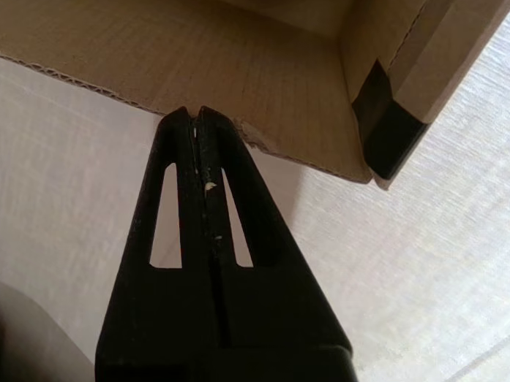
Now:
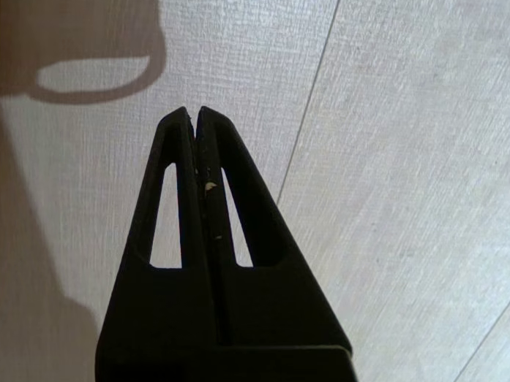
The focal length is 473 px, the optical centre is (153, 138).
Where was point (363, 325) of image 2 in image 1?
out of view
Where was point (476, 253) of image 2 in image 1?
out of view
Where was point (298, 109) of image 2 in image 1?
out of view
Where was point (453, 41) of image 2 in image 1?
out of view
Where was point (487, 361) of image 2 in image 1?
out of view
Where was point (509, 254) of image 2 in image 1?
out of view
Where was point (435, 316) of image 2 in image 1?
out of view
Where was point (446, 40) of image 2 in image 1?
out of view
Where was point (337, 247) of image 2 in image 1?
out of view
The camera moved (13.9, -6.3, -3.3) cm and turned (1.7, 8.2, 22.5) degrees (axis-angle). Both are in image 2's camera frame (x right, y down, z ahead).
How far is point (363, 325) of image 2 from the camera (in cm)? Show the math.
Same point in image 1: out of view, so can't triangulate
Depth by eye ≈ 33.1 cm
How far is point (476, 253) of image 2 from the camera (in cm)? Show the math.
Same point in image 1: out of view, so can't triangulate
Depth by eye ≈ 29.9 cm
